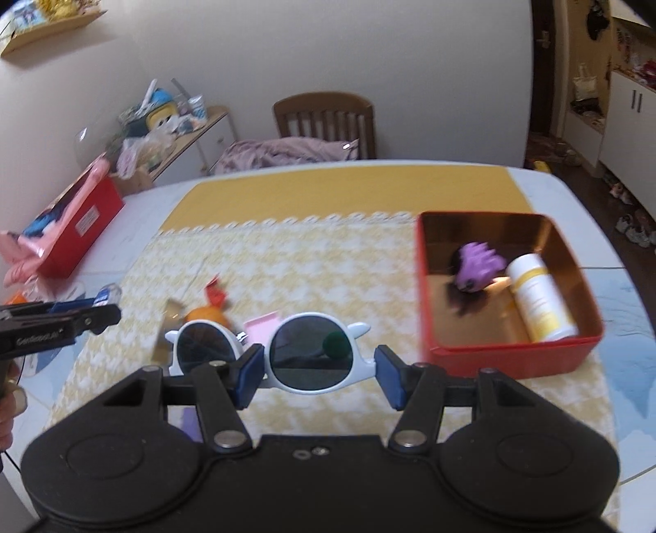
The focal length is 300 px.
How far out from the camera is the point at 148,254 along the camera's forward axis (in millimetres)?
501

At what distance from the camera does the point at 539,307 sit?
24.1 cm

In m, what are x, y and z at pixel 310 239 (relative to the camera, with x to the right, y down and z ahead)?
(-0.015, -0.059, 0.438)

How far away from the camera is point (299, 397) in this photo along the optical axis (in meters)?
0.28

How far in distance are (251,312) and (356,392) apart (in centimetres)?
16.2

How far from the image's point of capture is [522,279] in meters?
0.27

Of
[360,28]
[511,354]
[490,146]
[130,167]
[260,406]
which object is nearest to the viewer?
[511,354]

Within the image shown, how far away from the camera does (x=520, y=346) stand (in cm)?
20.6

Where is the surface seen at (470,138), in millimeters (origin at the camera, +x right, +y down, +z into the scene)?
(633, -601, 1087)

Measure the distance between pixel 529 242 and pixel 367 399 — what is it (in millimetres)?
290

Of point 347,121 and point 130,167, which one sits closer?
point 130,167

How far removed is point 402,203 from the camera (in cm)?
45.8

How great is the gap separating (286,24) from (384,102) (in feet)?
1.65

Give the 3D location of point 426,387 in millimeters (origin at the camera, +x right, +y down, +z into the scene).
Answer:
(30, 31, 80)

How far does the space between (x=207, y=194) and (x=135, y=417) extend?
0.62m

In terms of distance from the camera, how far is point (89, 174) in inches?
22.54

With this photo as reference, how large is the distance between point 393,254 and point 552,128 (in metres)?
3.14

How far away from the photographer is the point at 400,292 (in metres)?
0.35

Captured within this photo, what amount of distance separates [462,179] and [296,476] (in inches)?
21.62

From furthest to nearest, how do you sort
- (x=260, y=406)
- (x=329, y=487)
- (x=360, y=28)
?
(x=360, y=28) > (x=260, y=406) > (x=329, y=487)

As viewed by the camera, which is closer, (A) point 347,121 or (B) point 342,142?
(B) point 342,142

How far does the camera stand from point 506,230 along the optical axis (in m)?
0.33
